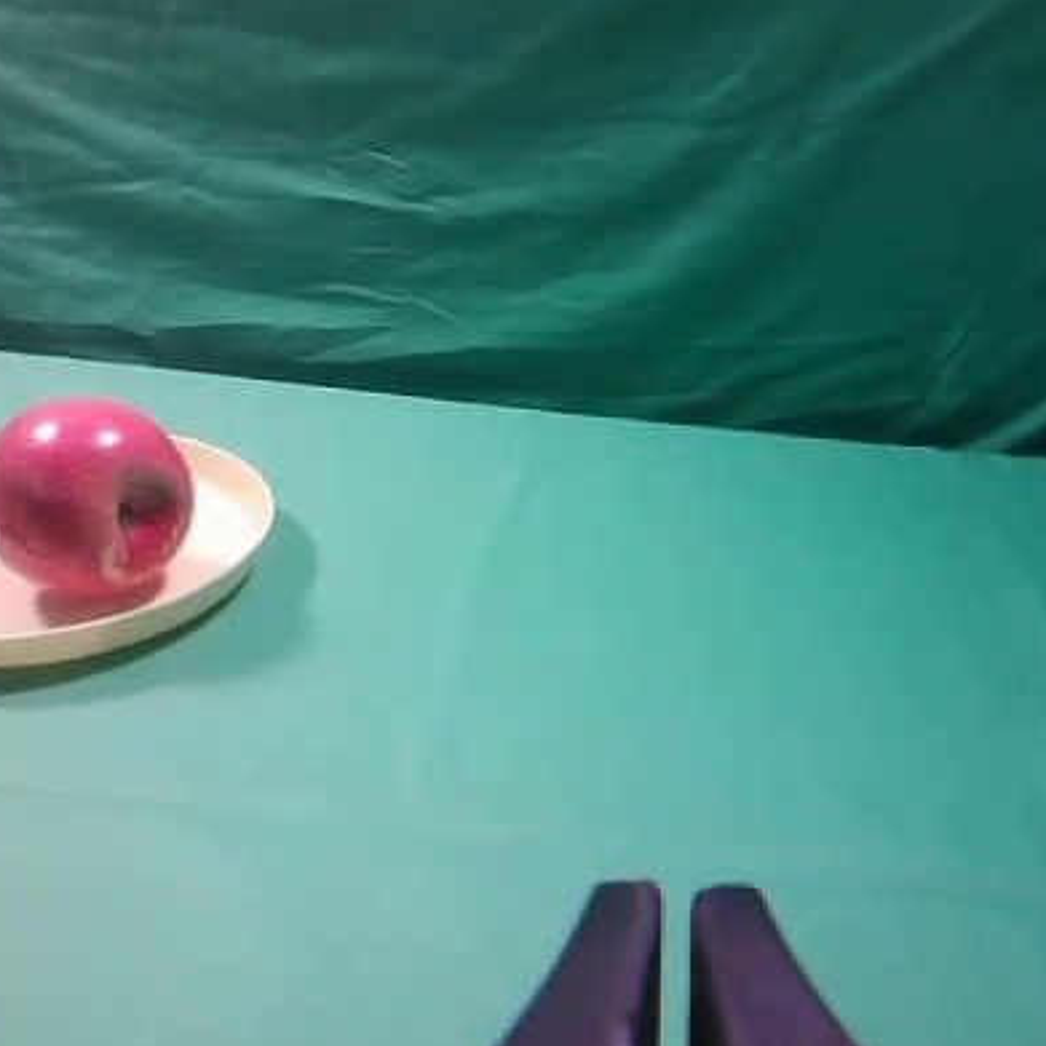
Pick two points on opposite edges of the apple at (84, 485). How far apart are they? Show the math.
Actual size ≈ 7.6 cm
Opposite edges: (84, 399), (84, 595)
Apparent size = 595 - 399 = 196 px
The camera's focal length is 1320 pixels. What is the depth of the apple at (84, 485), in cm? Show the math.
Distance from the camera = focal length * actual size / apparent size = 1320 * 7.6 / 196 = 51.2 cm
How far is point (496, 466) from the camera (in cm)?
68.0
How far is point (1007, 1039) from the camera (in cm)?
39.1
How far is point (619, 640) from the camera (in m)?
0.553
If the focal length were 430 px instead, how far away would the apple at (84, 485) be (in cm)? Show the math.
Distance from the camera = focal length * actual size / apparent size = 430 * 7.6 / 196 = 16.7 cm
